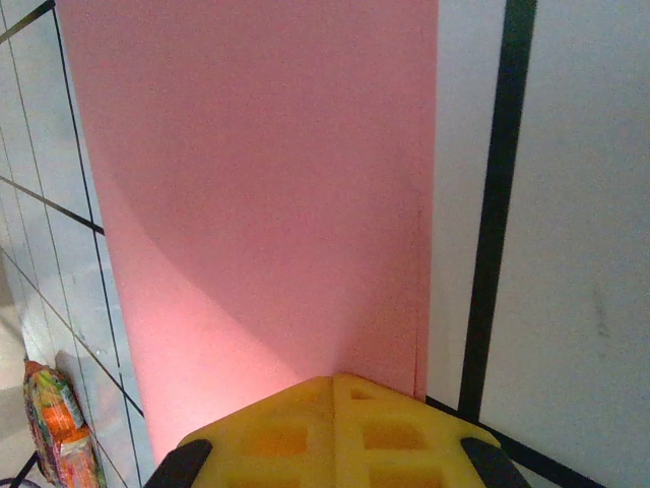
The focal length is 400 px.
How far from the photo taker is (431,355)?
0.073 metres

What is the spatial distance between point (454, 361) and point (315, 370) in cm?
3.7

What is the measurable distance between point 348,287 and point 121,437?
0.855ft

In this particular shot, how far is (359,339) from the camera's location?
8.3 centimetres

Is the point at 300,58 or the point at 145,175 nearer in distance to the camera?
the point at 300,58

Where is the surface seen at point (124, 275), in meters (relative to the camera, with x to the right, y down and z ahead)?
(-0.091, 0.012, 0.181)

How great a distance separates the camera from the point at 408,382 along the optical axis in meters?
0.078

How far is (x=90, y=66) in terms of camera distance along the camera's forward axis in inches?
6.10

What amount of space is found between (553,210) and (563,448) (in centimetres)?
3.6

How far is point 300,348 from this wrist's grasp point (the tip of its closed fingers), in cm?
1.4

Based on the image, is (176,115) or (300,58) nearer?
(300,58)

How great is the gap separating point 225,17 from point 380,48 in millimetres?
45

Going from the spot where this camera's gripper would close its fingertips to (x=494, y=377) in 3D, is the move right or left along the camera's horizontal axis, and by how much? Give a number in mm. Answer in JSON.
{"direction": "right", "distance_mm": 26}

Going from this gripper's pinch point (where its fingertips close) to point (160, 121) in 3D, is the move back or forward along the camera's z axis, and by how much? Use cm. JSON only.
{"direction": "forward", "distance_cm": 2.9}

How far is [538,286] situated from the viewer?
0.057 meters

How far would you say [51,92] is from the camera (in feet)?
0.664

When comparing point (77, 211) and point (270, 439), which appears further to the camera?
point (77, 211)

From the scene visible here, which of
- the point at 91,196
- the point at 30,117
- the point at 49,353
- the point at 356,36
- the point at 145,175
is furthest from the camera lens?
the point at 49,353

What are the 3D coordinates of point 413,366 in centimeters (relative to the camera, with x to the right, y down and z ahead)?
(1.7, 2.2, 7.6)

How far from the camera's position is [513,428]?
65 millimetres

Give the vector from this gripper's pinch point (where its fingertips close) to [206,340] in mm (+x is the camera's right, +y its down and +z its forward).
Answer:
(-42, -4, 42)

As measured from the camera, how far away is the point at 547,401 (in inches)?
2.37

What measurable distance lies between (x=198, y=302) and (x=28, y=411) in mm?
360

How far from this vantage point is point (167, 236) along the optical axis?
5.41 inches

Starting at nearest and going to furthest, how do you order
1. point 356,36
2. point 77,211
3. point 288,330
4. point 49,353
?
point 356,36 < point 288,330 < point 77,211 < point 49,353

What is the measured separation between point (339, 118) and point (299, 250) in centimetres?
3.1

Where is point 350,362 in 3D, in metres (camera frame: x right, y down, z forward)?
(0.006, 0.025, 0.087)
